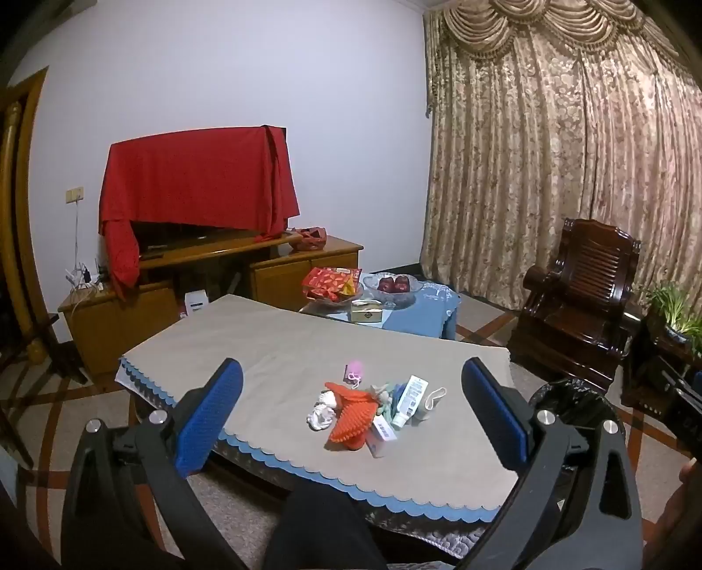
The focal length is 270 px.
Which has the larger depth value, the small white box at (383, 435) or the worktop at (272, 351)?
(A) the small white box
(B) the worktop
B
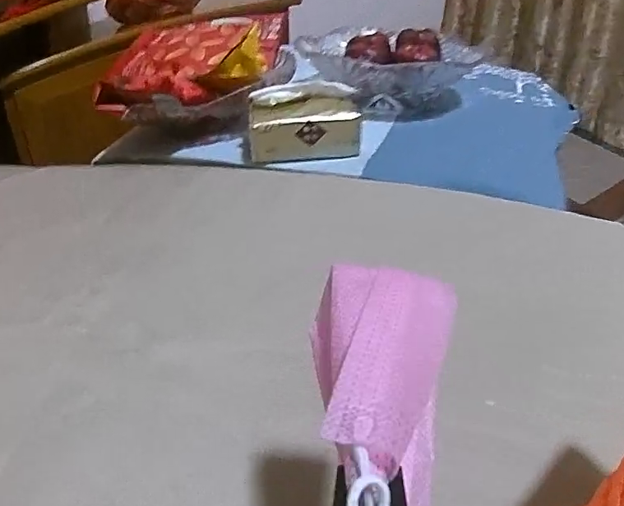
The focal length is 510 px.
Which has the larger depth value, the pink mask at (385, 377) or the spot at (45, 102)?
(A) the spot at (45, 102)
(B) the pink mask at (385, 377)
A
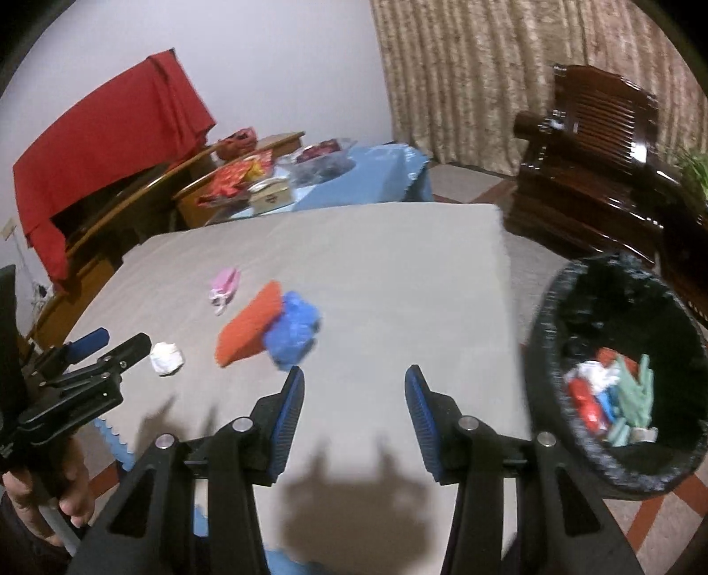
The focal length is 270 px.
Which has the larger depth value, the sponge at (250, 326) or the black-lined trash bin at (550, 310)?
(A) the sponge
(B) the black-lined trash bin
A
